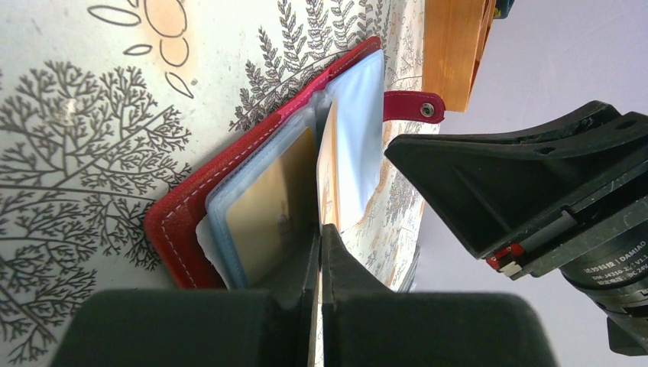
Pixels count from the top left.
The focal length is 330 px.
distance camera the spot at (526, 217)
17.0 centimeters

Is the separation between the spot at (353, 214) and the camera under 35 centimeters?
Yes

what's the real distance the spot at (200, 166) to the spot at (271, 103)
3.7 centimeters

How far is the spot at (200, 166) from me, looking through this camera?
9.3 centimeters

How far is the spot at (79, 304) from where the picture was taken?
7.0 centimeters

Distance of the spot at (416, 56) from the lens?
30.0 centimeters

For the spot at (271, 103) and the spot at (69, 177), which is farther from the camera?
The spot at (271, 103)

What distance is there between the spot at (69, 177) and the spot at (353, 214)?
15.3 centimeters

